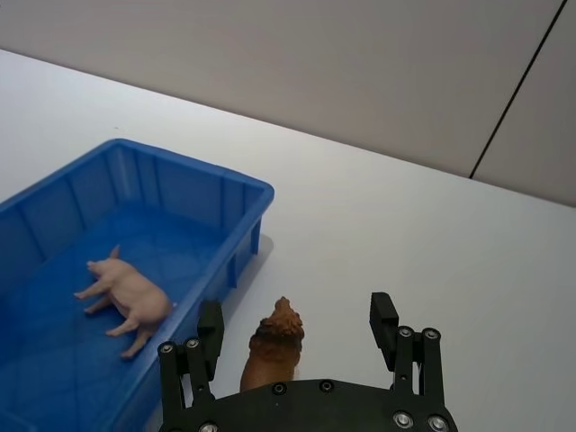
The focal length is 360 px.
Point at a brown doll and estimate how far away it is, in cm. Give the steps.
Position in the image: (274, 346)
Edge pixels: (249, 341), (301, 353)
Apparent size = √((301 − 249)² + (353 − 341)²) = 53 px
Real size ≈ 3.4 cm
Distance from the camera = focal length × real size / apparent size = 360 × 3.4 / 53 = 23.1 cm
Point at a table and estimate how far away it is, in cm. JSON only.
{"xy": [405, 234], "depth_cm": 40.6}
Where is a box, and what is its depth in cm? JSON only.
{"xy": [235, 184], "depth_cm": 33.0}
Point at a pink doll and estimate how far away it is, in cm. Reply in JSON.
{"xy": [127, 295], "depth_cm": 26.6}
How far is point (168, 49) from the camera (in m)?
0.571
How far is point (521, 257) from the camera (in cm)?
39.6
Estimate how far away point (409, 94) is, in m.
0.488
